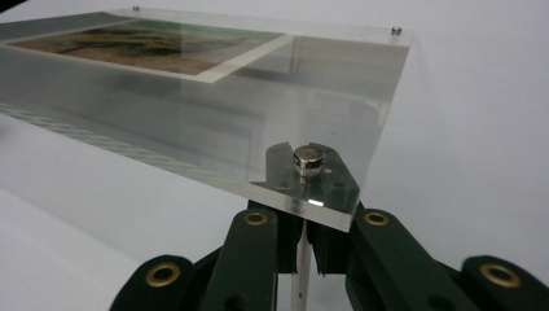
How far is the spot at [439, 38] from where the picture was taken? 23.1 centimetres
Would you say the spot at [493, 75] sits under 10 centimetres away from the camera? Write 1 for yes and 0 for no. 0
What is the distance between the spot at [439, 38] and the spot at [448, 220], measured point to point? 17.1 centimetres
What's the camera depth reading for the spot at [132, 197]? 16.1 centimetres
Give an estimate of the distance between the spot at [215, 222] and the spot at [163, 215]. 3.0 centimetres
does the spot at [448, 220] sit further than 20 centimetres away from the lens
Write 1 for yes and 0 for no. 0
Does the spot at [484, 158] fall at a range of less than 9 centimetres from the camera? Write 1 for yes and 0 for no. 0
